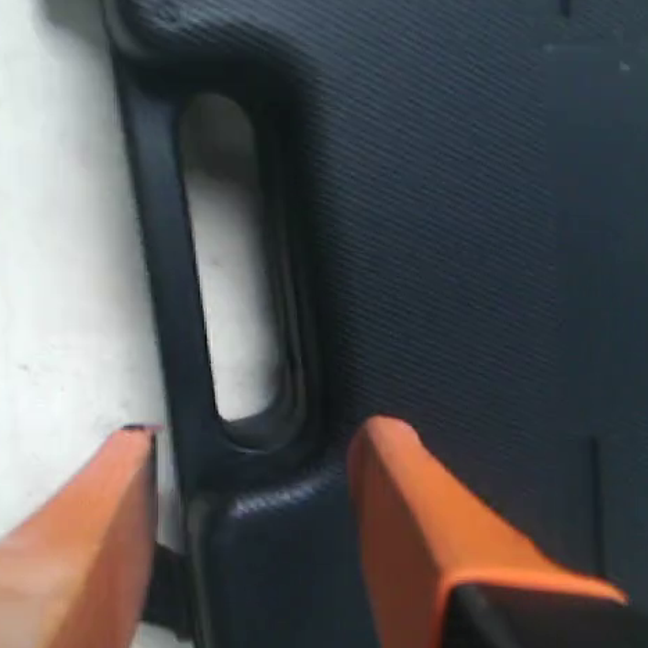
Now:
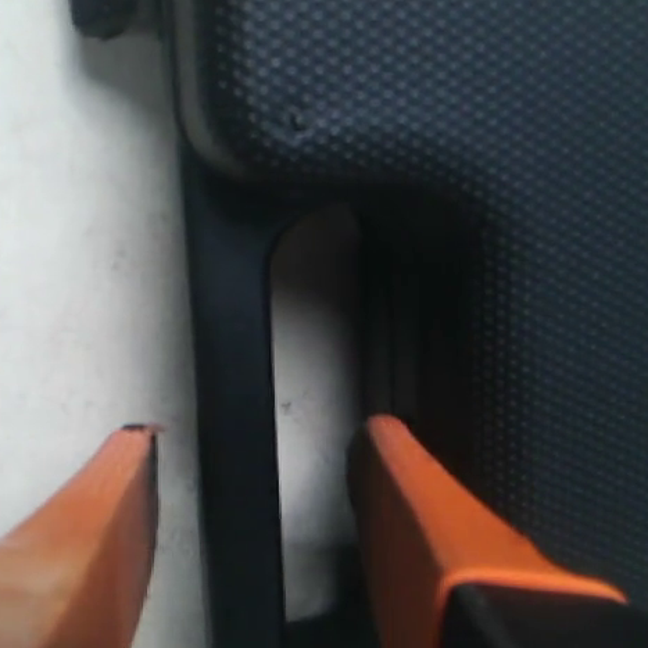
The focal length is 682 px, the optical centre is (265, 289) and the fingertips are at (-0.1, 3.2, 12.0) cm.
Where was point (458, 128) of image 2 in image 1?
[270, 17]
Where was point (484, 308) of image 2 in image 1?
[308, 162]
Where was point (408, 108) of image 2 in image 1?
[238, 6]
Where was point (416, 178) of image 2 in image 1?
[249, 51]
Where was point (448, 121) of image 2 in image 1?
[263, 13]
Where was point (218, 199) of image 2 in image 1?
[141, 87]
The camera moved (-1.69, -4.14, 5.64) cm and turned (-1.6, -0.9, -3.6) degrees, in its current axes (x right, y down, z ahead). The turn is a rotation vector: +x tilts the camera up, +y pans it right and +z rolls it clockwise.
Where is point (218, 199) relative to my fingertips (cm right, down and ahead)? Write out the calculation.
In image 1: (141, 87)
Lens distortion: small
Corrected for the turn = (141, 87) rotated by (1.6, 0.9, 3.6) degrees = (165, 60)
Shift in y = 60 − 199 = -139 px
Pixels from centre = 60 − 289 = -229 px
Depth = (focal length × move down − pixels from centre × move ahead) ÷ shift = (682 × (-4.14) − (-229) × 5.64) ÷ (-139) = (-2823.48 − (-1291.56)) ÷ (-139) = -1531.92 ÷ (-139) = 11.0 cm
Right of the camera = (x − centre x) × depth ÷ focal length = (218 − 265) × 11.0 ÷ 682 = -0.8 cm
Down from the camera = (y − centre y) × depth ÷ focal length = (199 − 289) × 11.0 ÷ 682 = -1.5 cm
Offset = (right, down, depth) − fingertips = (-0.8, -1.5, 11.0) − (-0.1, 3.2, 12.0) = (-0.7, -4.7, -1.0) cm
Between the fingers? no
